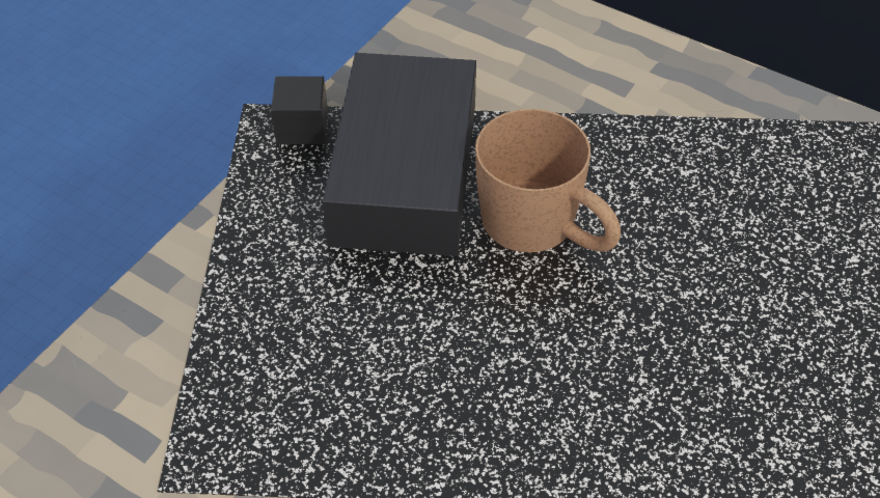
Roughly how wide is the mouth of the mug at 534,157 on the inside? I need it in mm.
approx. 71 millimetres
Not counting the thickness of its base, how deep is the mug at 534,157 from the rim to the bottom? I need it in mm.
approx. 63 millimetres
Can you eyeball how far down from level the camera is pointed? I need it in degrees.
approx. 50 deg
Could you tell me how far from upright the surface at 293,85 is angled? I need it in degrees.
approx. 90 deg
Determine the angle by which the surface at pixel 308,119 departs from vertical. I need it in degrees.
approx. 0 deg
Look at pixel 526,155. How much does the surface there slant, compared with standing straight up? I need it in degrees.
approx. 6 deg
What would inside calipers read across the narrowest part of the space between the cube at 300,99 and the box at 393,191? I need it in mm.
approx. 17 millimetres
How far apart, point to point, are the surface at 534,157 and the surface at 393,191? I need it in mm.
approx. 110 millimetres
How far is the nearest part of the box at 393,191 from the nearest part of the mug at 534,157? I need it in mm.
approx. 8 millimetres
